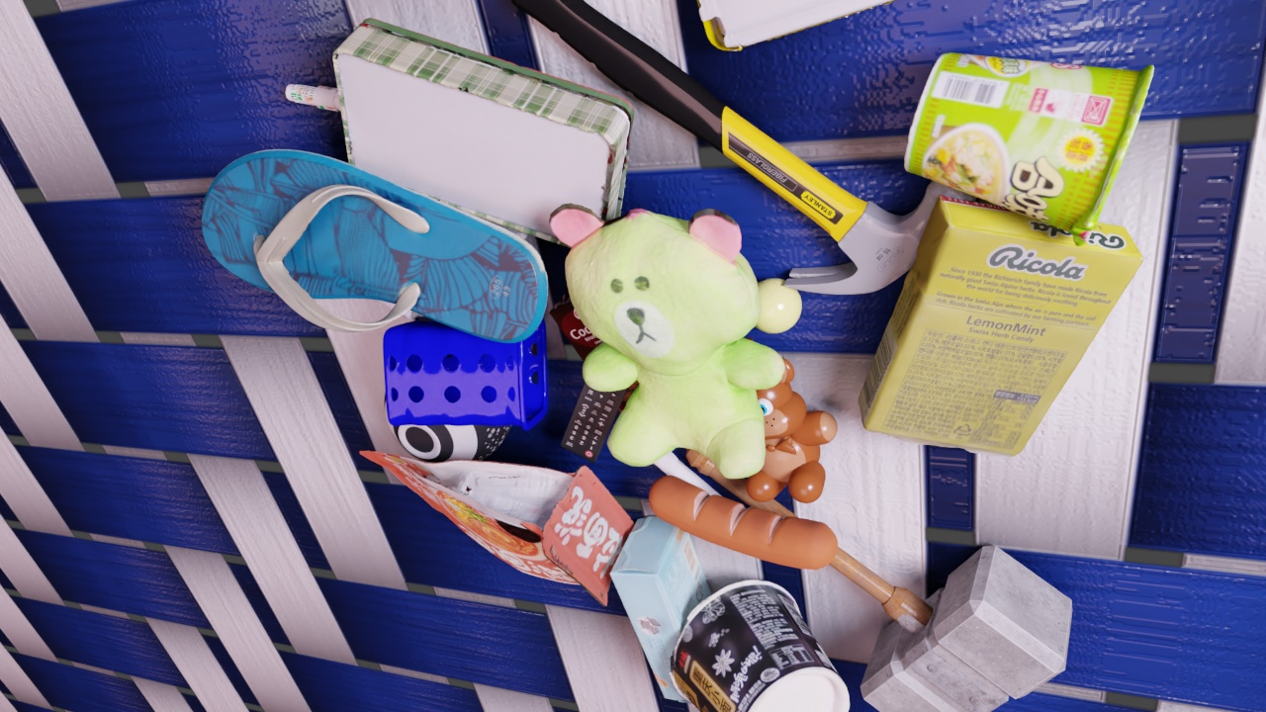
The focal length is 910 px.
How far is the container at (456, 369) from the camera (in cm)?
73.9
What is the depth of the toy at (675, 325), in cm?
63.7
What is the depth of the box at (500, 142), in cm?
63.8
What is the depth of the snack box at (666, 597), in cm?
85.6
